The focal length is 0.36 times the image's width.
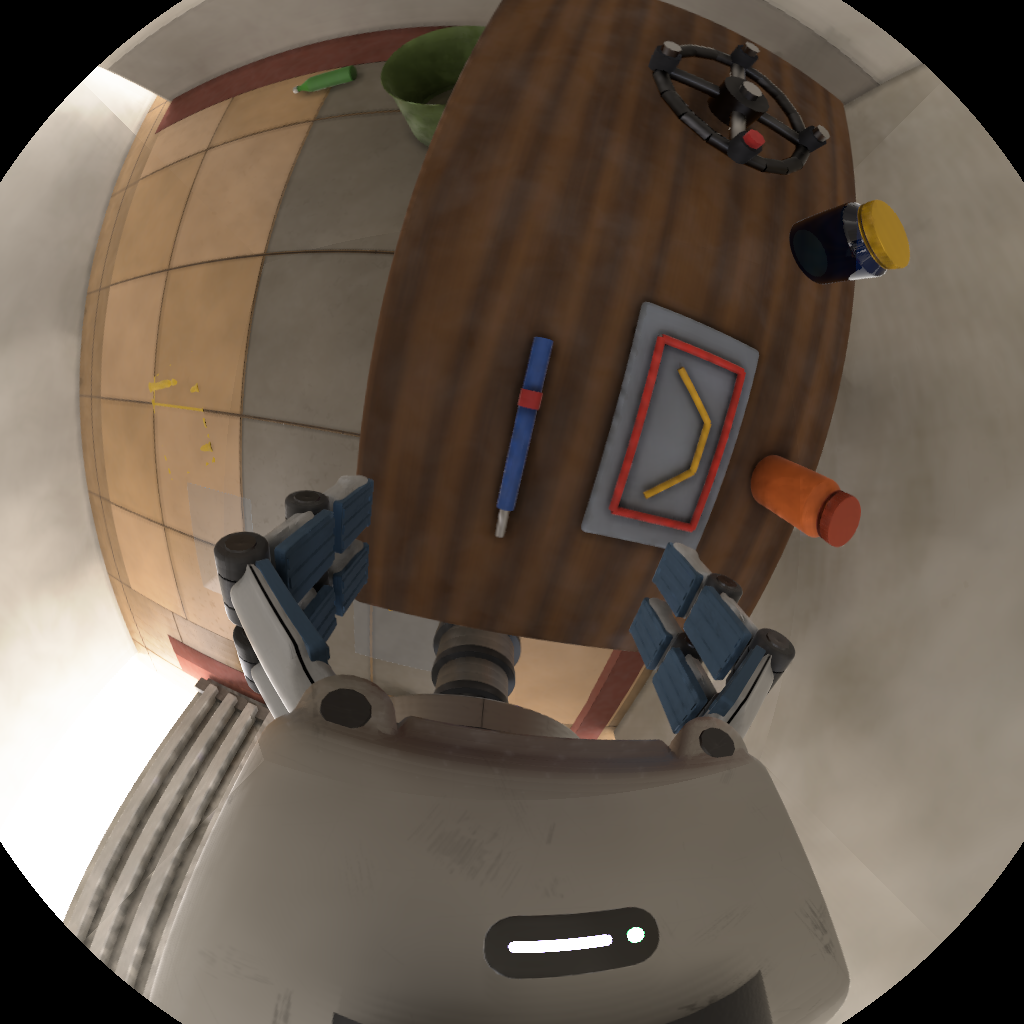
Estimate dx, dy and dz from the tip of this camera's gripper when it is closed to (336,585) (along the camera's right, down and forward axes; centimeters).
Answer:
(-6.4, 0.5, -2.8)

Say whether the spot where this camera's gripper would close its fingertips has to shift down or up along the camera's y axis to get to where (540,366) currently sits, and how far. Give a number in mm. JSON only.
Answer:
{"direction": "up", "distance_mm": 139}

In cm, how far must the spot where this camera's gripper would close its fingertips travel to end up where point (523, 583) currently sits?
23.1

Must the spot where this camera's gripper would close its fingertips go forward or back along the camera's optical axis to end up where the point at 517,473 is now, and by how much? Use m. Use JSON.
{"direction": "forward", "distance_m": 0.167}

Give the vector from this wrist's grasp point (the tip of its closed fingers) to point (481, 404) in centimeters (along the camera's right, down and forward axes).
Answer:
(-2.7, -11.4, 16.0)

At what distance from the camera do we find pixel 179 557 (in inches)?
50.81

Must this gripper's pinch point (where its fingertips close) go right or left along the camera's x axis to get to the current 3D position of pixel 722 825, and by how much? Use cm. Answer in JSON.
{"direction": "right", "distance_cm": 2.9}

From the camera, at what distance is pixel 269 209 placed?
0.780 metres

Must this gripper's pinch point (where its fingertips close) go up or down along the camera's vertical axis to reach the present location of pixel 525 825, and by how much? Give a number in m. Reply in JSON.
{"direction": "down", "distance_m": 0.016}

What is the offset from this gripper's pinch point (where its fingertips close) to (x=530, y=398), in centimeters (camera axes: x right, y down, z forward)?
(1.4, -11.1, 13.4)

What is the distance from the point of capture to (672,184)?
223mm

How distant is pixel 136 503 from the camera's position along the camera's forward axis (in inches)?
46.70

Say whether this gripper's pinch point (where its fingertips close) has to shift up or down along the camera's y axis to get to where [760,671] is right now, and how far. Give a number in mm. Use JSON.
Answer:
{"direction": "down", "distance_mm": 19}

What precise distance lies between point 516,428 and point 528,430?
0.010 metres

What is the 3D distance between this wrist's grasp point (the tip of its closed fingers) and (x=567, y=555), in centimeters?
22.0

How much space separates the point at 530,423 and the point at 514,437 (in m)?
0.018

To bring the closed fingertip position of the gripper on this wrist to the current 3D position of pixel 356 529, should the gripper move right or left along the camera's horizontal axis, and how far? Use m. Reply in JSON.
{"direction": "left", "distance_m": 0.057}

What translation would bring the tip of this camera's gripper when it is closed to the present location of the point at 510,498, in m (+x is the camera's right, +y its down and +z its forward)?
(-0.002, -0.033, 0.175)

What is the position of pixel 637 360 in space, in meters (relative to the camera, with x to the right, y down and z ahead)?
(0.107, -0.129, 0.282)

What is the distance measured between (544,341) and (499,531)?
17.2 cm
